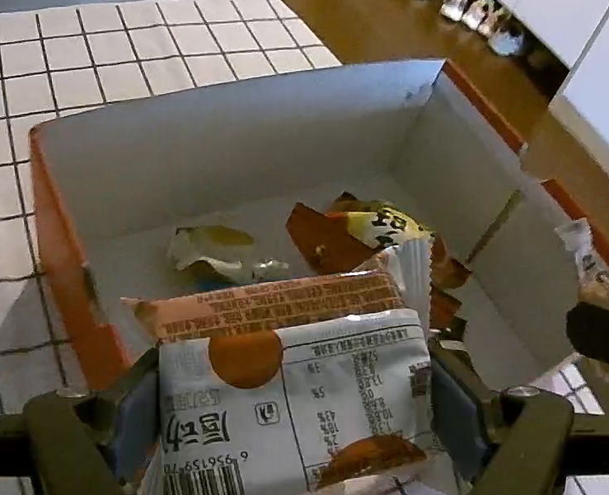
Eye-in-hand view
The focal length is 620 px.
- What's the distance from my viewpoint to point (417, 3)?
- I'd say 226 centimeters.
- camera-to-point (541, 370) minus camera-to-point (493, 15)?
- Around -174 centimeters, I think.
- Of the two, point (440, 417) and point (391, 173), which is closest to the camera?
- point (440, 417)
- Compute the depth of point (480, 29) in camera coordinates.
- Depth: 217 centimeters.
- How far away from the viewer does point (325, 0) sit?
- 210 centimeters.
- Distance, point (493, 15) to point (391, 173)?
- ~196 centimeters
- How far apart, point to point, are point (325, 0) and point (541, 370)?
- Approximately 197 centimeters.
